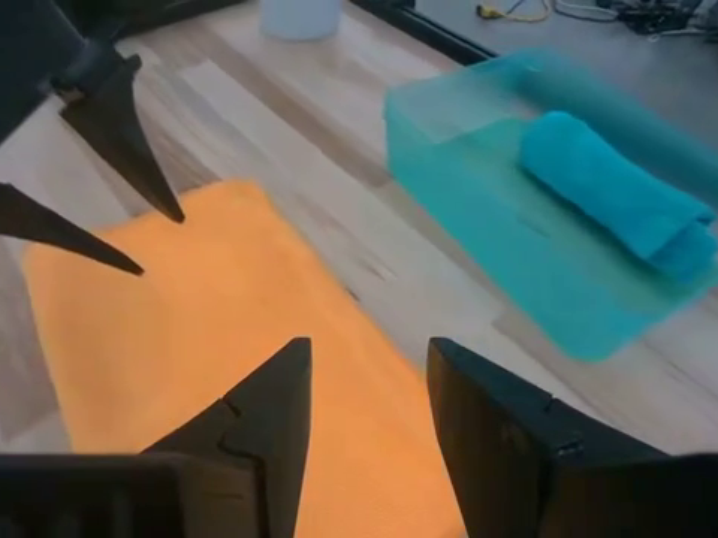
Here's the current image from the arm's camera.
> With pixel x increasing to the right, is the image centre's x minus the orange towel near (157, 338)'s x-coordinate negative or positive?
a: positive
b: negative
a
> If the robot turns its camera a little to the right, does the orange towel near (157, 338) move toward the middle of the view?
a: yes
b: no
b
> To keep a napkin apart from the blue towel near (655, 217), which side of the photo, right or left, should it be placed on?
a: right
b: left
b
